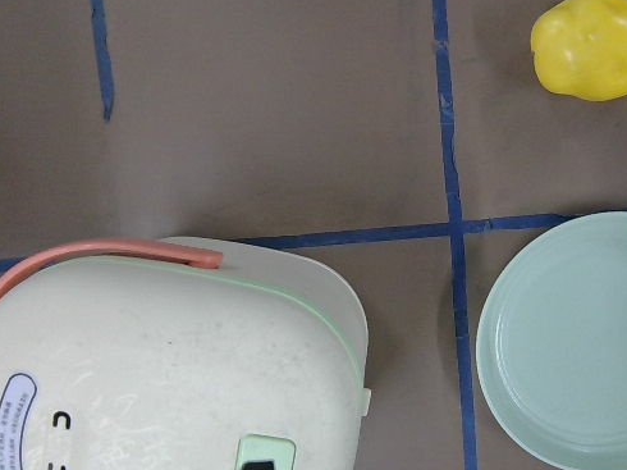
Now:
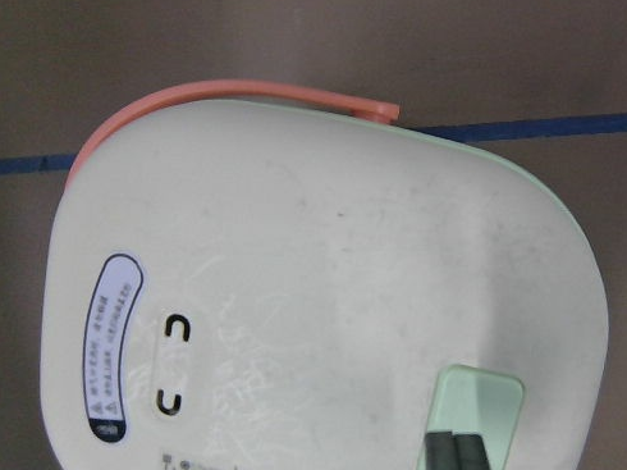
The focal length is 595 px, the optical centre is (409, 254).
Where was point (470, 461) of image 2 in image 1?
on the gripper
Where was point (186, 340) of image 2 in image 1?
[67, 428]
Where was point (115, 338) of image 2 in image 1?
[17, 430]
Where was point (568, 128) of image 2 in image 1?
[380, 236]
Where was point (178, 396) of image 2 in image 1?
[63, 466]
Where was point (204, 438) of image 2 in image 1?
out of view
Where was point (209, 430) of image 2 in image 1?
out of view
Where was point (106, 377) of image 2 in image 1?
[11, 457]
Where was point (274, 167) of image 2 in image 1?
[125, 312]
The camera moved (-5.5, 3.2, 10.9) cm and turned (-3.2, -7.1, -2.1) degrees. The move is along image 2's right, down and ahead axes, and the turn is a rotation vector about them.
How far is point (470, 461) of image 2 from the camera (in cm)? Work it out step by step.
Match in image 1: it moves with the camera, so can't triangulate
Estimated depth ~ 14.0 cm
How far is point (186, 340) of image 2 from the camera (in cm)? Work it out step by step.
Match in image 1: (67, 428)
Lens distortion: small
Corrected for the turn = (67, 428) rotated by (3.2, 7.1, 2.1) degrees = (158, 373)
Shift in y = 373 - 340 = 33 px
Pixels from centre = 373 - 254 = 119 px
Depth = (focal length * move down - pixels from centre * move ahead) / shift = (595 * 3.2 - 119 * 10.9) / 33 = (1904 - 1297.1) / 33 = 606.9 / 33 = 18.4 cm
